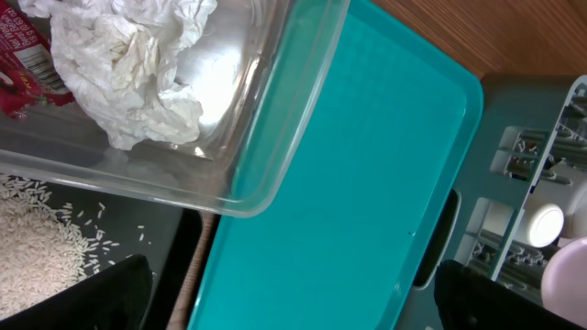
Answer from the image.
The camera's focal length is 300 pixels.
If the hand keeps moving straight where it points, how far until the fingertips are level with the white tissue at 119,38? roughly 12.0 centimetres
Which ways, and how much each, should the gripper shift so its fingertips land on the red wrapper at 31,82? 15.6 centimetres left, then 3.9 centimetres up, then 10.9 centimetres forward
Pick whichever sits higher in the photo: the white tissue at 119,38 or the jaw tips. the white tissue at 119,38
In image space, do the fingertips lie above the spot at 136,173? no
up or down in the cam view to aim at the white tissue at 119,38 up
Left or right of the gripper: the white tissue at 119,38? left
